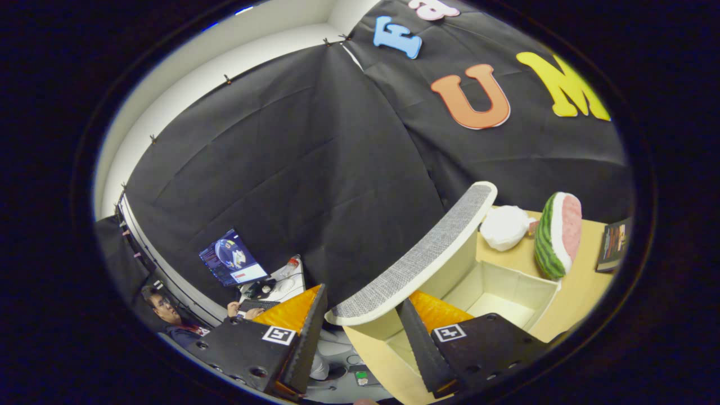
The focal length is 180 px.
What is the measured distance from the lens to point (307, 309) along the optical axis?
0.291 ft

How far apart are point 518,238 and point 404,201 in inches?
25.70

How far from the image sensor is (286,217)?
902 mm

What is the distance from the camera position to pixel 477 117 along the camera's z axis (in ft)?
1.771

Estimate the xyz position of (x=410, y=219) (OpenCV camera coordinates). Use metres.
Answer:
(0.255, 0.087, 0.993)

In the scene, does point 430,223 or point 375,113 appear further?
point 430,223

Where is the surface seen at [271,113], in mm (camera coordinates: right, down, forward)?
(-489, -554, 736)

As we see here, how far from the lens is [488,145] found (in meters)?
0.586

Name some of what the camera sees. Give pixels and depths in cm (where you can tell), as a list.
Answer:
- person (168,315)
- dark book (613,244)
- pale cream fabric storage box (507,284): 25.6 cm
- lit laptop screen (231,259): 73.8 cm
- crumpled white bag (505,226): 39.8 cm
- small white desk (290,281): 85.1 cm

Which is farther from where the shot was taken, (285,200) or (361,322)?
(285,200)

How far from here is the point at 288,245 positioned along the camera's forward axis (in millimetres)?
943

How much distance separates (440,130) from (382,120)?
0.311m

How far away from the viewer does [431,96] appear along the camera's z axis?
0.649 meters

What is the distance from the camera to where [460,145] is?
2.336 feet

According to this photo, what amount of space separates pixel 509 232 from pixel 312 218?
879 millimetres

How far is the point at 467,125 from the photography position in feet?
2.005

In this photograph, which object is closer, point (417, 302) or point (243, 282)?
point (417, 302)

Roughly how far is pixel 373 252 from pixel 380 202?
339 millimetres
